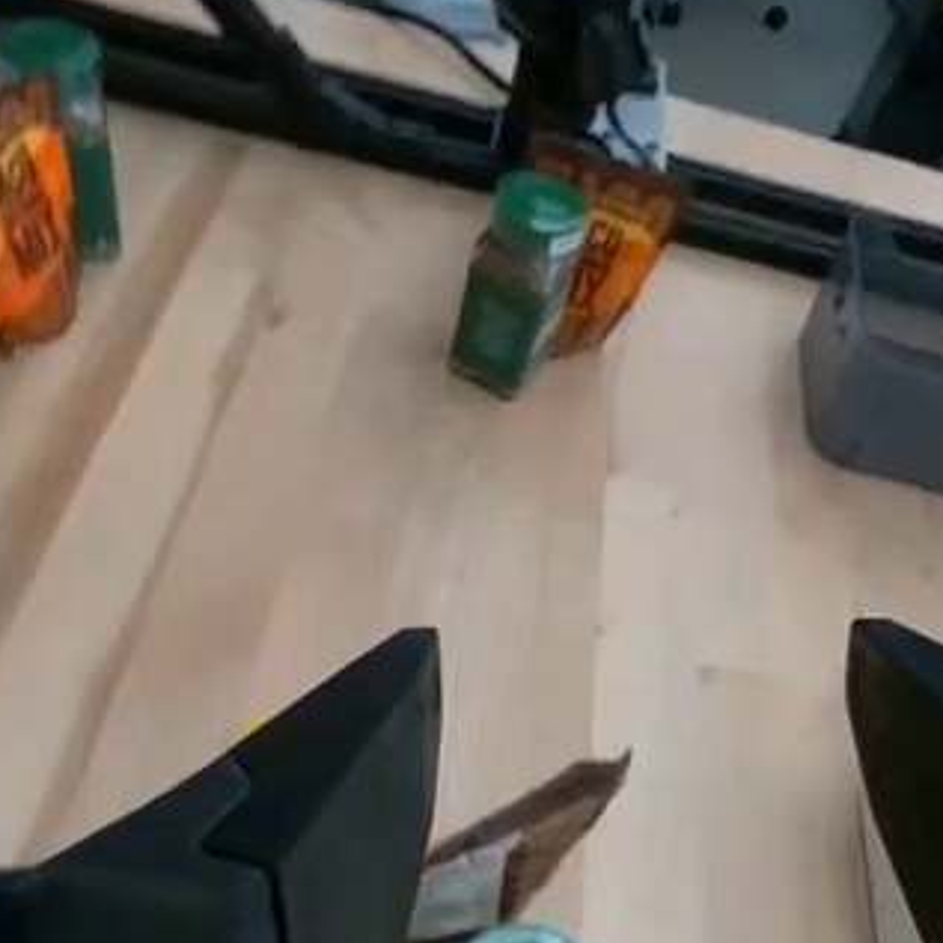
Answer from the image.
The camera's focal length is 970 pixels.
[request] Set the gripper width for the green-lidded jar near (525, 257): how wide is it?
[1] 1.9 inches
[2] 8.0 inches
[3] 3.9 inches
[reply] [1] 1.9 inches
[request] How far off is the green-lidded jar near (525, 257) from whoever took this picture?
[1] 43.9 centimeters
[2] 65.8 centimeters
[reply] [1] 43.9 centimeters
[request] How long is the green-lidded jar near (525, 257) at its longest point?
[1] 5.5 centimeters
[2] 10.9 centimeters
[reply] [2] 10.9 centimeters
